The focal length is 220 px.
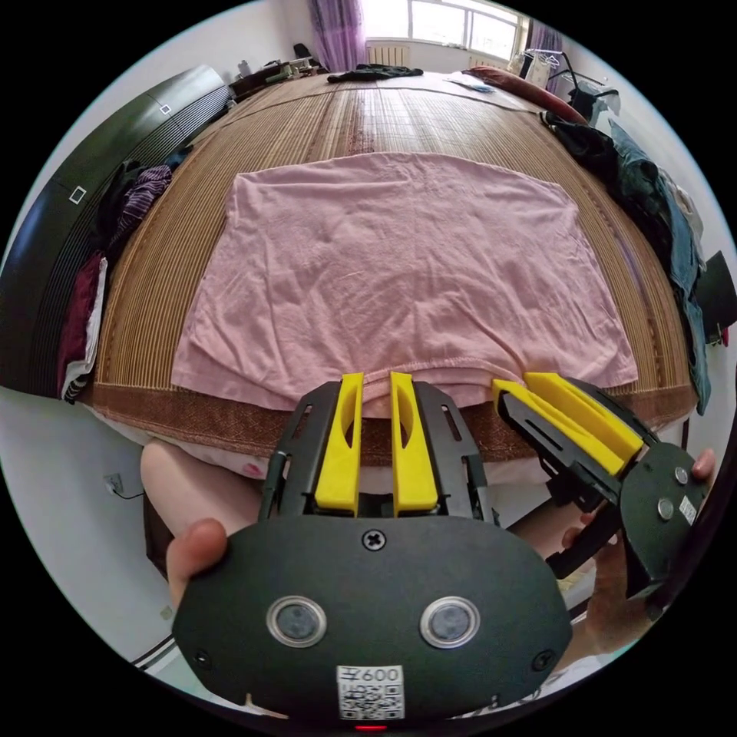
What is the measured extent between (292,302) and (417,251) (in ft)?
0.873

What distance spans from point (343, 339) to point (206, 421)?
343 millimetres

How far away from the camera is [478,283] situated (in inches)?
14.49

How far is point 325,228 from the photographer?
0.406m

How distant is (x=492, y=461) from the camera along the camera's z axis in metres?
0.342

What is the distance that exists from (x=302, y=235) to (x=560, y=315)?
593 mm

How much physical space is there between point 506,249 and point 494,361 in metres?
0.272

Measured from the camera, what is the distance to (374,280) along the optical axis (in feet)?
1.259

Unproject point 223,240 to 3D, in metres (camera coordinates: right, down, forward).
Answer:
(-0.387, -0.350, 0.412)

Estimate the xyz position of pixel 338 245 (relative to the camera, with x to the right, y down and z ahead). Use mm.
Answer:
(-70, -271, 397)

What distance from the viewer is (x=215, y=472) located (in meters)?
0.442

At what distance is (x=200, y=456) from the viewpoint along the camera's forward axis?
0.407m

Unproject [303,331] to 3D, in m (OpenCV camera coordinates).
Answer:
(-0.126, -0.083, 0.379)

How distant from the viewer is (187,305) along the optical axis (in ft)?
1.361

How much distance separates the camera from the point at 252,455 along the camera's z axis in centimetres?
37.1

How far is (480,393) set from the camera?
13.76 inches

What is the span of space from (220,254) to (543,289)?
29.97 inches

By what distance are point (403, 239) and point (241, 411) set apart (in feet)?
1.556
